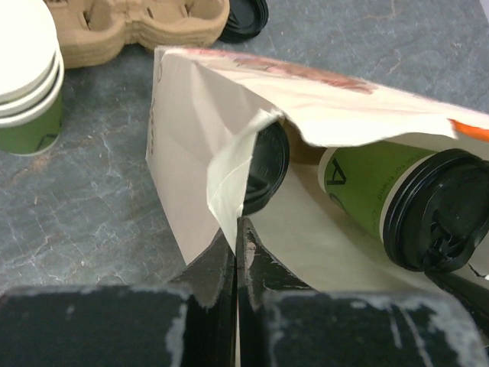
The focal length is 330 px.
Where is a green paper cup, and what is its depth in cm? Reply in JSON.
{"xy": [23, 133], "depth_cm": 24.4}
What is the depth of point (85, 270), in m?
0.303
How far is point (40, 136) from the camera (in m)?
0.267
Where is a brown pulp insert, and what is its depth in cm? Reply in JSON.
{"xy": [99, 24], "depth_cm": 31.6}
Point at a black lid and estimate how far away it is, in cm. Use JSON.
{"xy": [444, 206], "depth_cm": 20.6}
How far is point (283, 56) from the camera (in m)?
0.451
